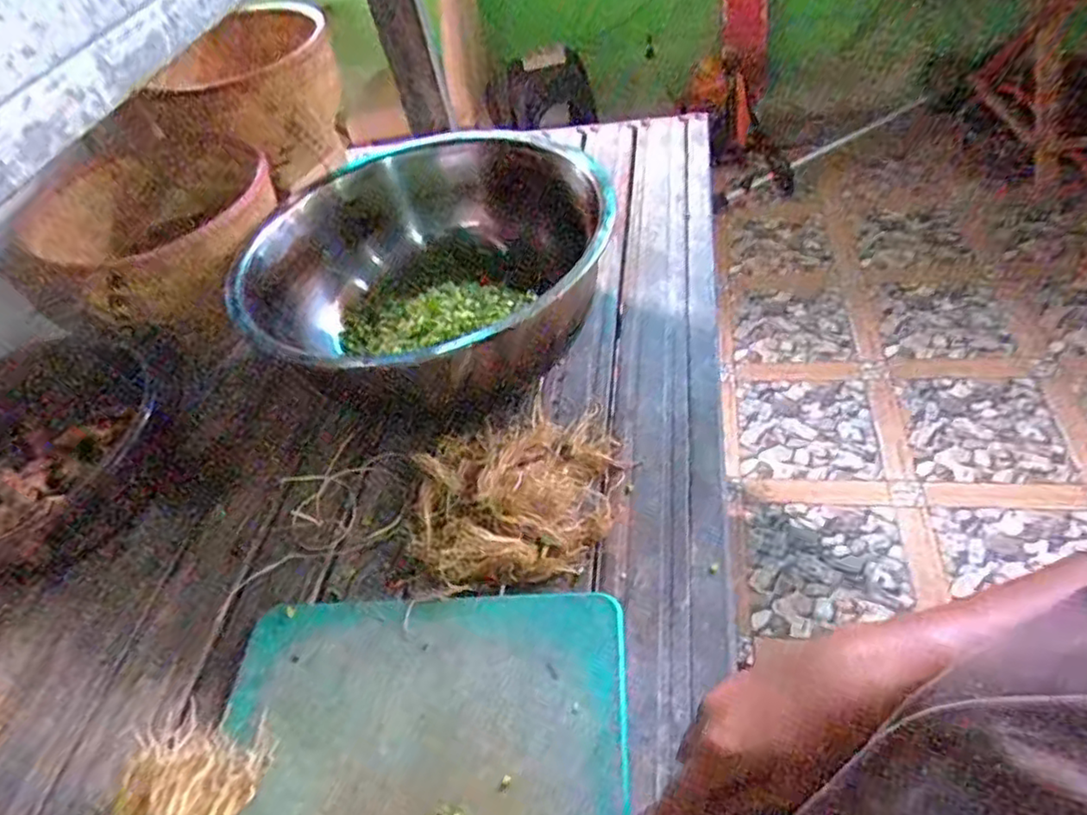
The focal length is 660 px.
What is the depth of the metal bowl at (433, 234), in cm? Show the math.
Edge pixels: (229, 274), (598, 271)
True span ≈ 39.3 cm
Span in the image = √((598 − 229)² + (274 − 271)²) = 369 px
Distance from the camera = focal length × true span / span in the image = 660 × 39.3 / 369 = 70.3 cm
